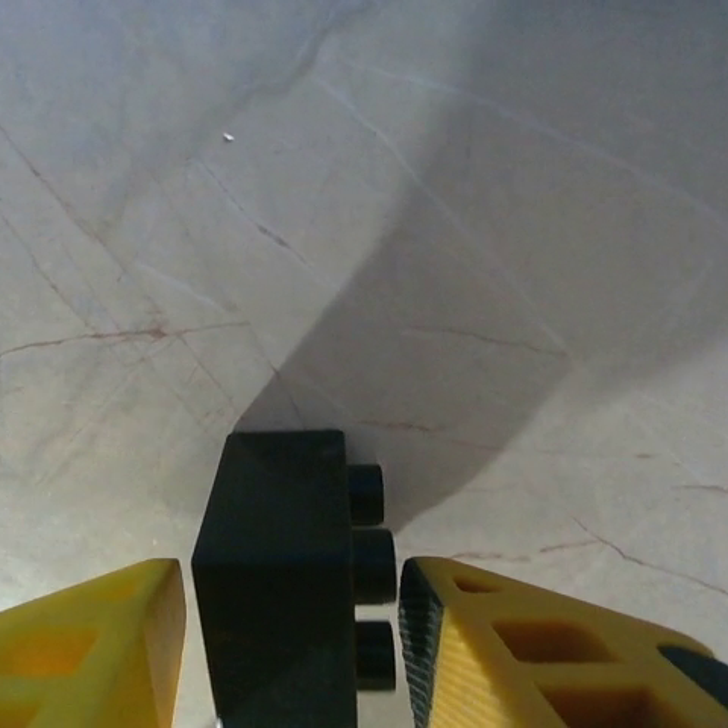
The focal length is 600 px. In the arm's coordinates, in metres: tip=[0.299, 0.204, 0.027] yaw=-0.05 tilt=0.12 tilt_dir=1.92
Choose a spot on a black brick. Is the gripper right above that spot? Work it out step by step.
Black brick: pixel (269, 560)
Where the gripper would land: (293, 590)
Gap right in the picture: about -0.002 m
Gap up in the picture: about 0.020 m
Picture right, in the arm's axes = (cos(yaw), sin(yaw)) = (cos(-0.05), sin(-0.05)) = (0.999, -0.050)
Picture up, in the arm's axes = (-sin(yaw), cos(yaw)) = (0.050, 0.999)
Move = gap right * picture right + gap up * picture up = -0.002 * (0.999, -0.050) + 0.020 * (0.050, 0.999) = (-0.001, 0.020) m
New position = tip + move = (0.299, 0.204) + (-0.001, 0.020) = (0.298, 0.224) m
Distance to move = sqrt((-0.001)^2 + 0.020^2) = 0.02002 m
Lined up (within 0.02 m)? 0.02002 >= 0.02, so no
